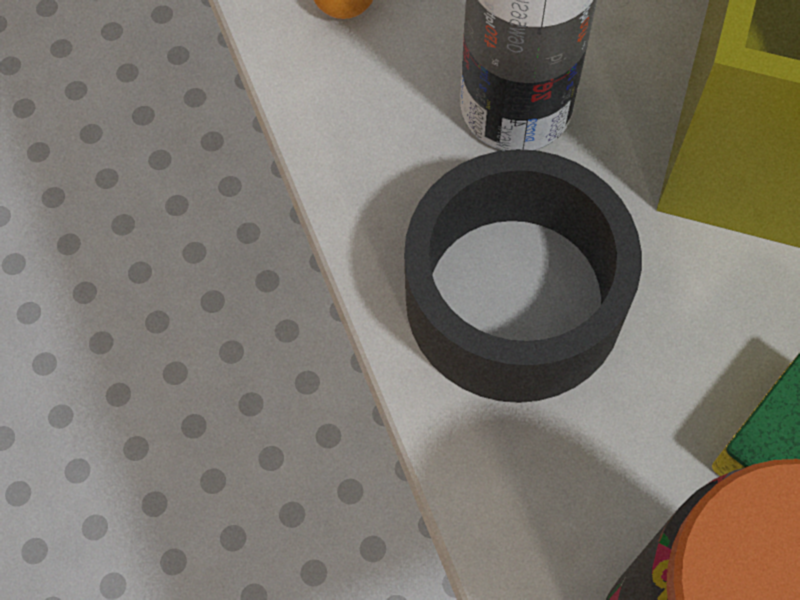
When pixel (336, 579) and pixel (459, 79) are compared by distance to the camera, the closer is pixel (459, 79).
The scene depth at pixel (642, 211) is 22 inches.
Seen from the camera, pixel (111, 532) lies at a depth of 45 inches.
In the depth comparison of pixel (769, 531) and pixel (543, 28), the closer one is pixel (769, 531).
Pixel (459, 79) lies at a distance from pixel (490, 168) of about 4 inches.
From the viewpoint of this photo, pixel (490, 168) is 20 inches away.
